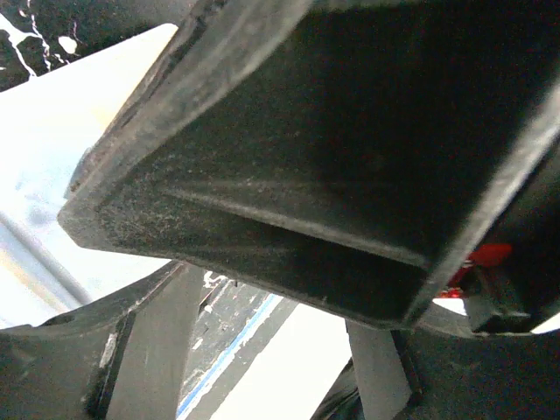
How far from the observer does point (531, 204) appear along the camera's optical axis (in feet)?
0.15

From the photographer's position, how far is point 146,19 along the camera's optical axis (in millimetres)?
108

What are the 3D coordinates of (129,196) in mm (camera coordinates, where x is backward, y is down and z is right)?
(-63, -3, -26)

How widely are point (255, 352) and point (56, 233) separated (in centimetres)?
22.7

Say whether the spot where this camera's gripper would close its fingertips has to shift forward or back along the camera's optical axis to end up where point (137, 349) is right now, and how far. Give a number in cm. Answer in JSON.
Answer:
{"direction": "back", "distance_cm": 7.1}

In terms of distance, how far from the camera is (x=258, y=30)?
0.03m

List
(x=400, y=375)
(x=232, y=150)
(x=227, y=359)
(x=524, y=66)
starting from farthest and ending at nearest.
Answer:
(x=227, y=359), (x=400, y=375), (x=232, y=150), (x=524, y=66)

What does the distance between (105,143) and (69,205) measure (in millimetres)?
15

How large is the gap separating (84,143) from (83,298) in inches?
2.19

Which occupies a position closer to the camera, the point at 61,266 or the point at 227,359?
the point at 61,266

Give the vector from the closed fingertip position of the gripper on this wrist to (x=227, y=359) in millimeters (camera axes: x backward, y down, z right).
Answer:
(-109, 92, -33)

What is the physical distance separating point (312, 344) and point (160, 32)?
0.40 meters

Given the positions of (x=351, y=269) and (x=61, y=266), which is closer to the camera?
(x=351, y=269)

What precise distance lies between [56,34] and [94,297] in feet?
0.28

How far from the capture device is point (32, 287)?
10.6cm

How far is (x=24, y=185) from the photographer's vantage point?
9.4 cm

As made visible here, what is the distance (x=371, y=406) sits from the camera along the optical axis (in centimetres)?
9.6

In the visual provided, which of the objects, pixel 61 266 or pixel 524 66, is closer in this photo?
pixel 524 66

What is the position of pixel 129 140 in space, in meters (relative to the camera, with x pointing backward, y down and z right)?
(-0.051, -0.011, -0.021)

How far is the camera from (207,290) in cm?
20.3

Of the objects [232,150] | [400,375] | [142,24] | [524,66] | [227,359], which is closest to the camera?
[524,66]

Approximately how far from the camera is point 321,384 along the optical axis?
24.11 inches

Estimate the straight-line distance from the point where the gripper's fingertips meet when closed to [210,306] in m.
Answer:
0.09

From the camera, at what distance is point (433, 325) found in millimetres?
67

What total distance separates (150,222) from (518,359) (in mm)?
63

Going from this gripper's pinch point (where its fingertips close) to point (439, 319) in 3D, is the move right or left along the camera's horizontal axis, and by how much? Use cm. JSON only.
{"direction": "right", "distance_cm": 3.7}

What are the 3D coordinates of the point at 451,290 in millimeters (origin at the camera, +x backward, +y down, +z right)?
(-63, 15, 33)
